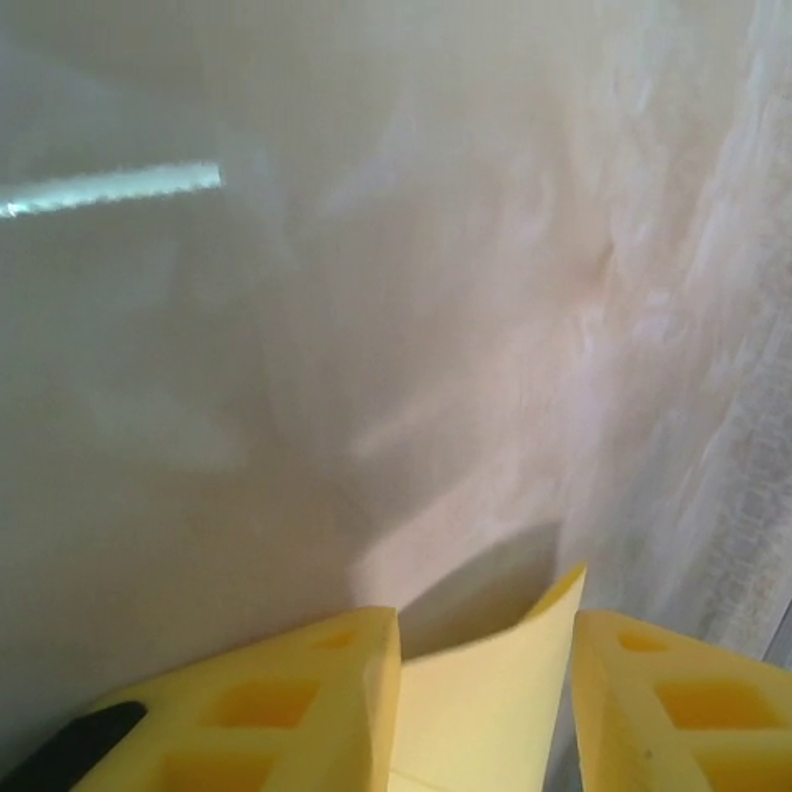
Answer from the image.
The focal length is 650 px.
* **gripper approach distance the paper seen at (476, 693) (cm):** 1.7
* **the paper seen at (476, 693) sideways correction (cm; count right as positive):** -0.2
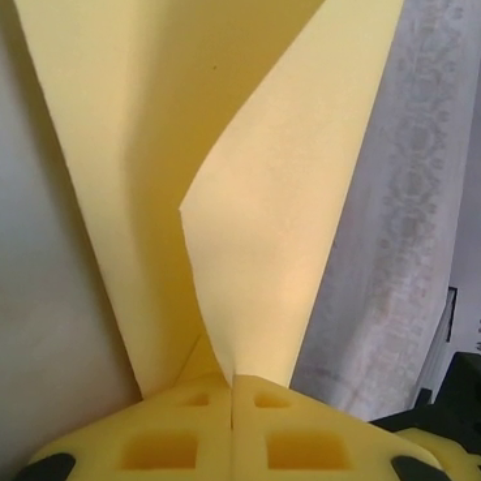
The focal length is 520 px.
* **gripper approach distance the paper seen at (211, 91) (cm):** 0.9
* **the paper seen at (211, 91) sideways correction (cm; count right as positive):** -0.3
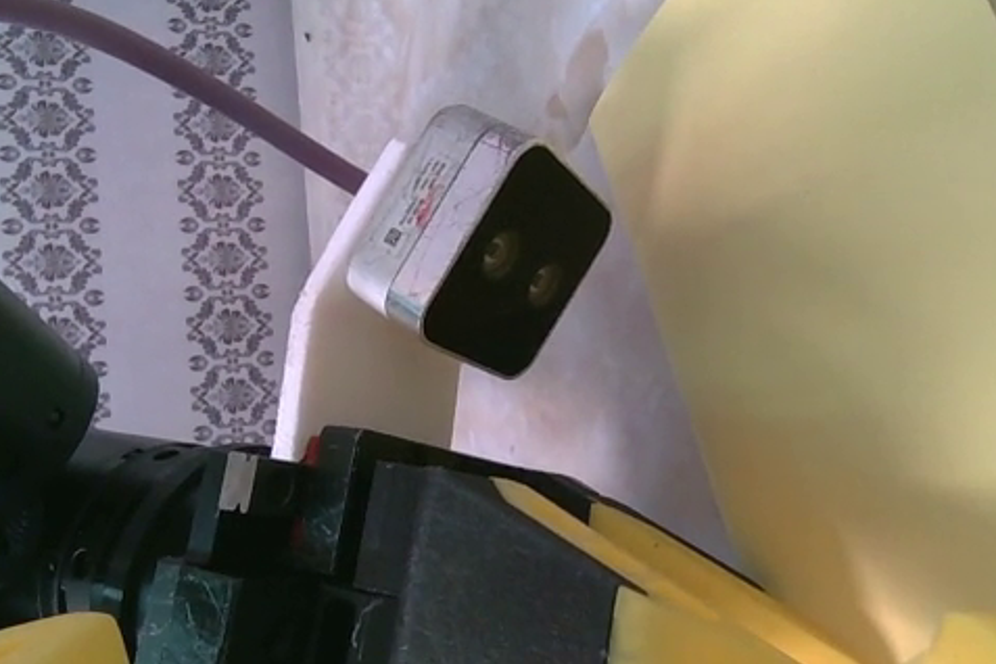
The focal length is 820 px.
* **gripper approach distance the curled paper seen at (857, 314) (cm):** 6.1
* **the curled paper sideways correction (cm; count right as positive):** 5.7
